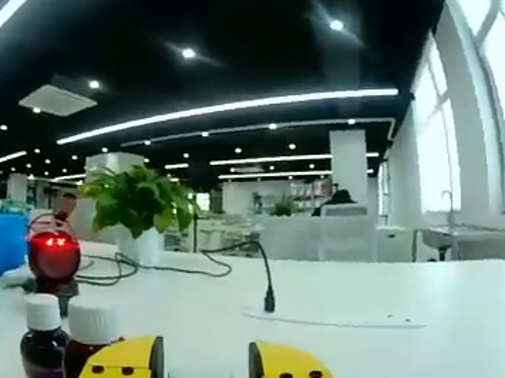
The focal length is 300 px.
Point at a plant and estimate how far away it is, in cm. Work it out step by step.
Location: (140, 201)
Endpoints: (96, 205), (187, 195)
Size in the image = sqrt((187 - 96)**2 + (205 - 195)**2) = 92 px
True size ~ 28.4 cm
Depth = focal length * true size / size in the image = 300 * 28.4 / 92 = 92.6 cm
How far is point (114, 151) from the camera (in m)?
5.437
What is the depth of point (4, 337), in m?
0.287
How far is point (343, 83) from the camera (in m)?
3.654
